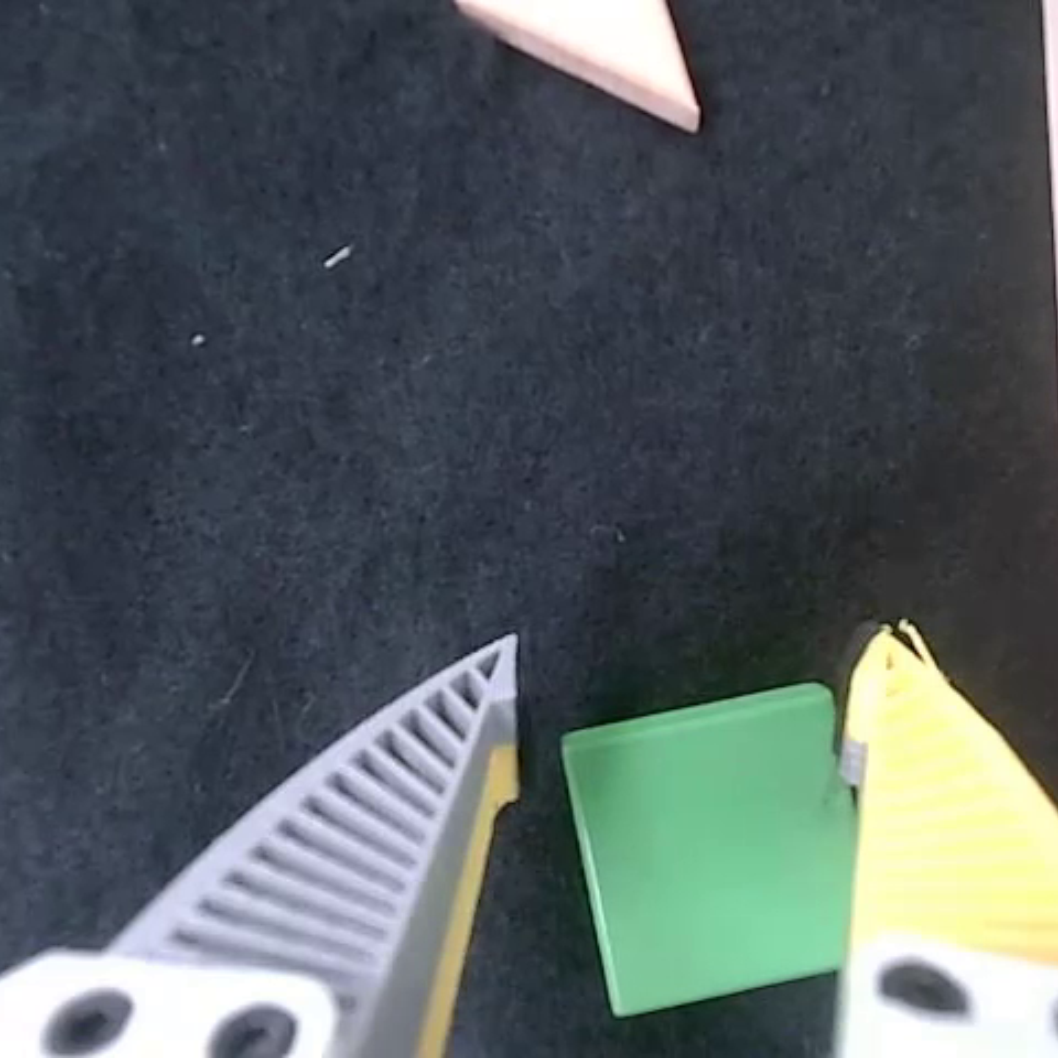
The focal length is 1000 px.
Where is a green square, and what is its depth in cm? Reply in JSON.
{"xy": [704, 838], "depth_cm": 12.5}
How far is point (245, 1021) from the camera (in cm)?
6.9
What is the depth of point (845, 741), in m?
0.117
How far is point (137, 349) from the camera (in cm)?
13.5
